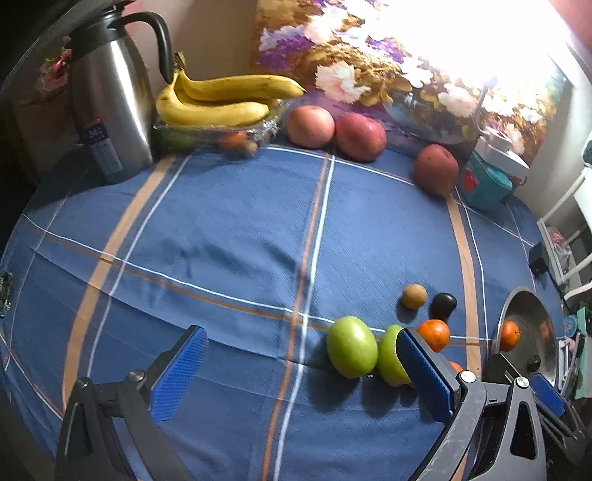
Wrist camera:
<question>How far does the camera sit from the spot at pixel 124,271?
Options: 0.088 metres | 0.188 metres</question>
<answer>0.188 metres</answer>
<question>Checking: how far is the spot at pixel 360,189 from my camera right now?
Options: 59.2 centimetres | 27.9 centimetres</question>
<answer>27.9 centimetres</answer>
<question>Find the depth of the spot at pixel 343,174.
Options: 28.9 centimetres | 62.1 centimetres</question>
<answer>28.9 centimetres</answer>
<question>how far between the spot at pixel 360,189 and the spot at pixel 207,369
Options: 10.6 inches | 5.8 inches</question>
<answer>10.6 inches</answer>
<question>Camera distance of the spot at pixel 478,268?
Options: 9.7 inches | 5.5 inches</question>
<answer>9.7 inches</answer>
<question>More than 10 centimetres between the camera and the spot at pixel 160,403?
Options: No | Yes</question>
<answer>No</answer>
